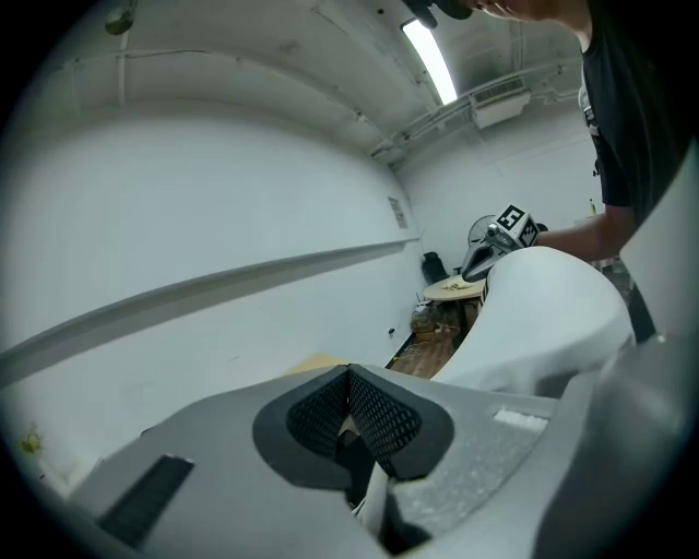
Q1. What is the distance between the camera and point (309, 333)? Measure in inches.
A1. Roughly 48.6 in

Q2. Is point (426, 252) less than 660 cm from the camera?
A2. Yep

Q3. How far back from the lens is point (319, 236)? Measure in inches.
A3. Roughly 51.1 in

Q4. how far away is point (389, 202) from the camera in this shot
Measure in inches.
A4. Roughly 94.6 in

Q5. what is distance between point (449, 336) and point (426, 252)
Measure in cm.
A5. Roughly 173.0 cm

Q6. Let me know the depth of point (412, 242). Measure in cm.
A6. Roughly 285.1 cm

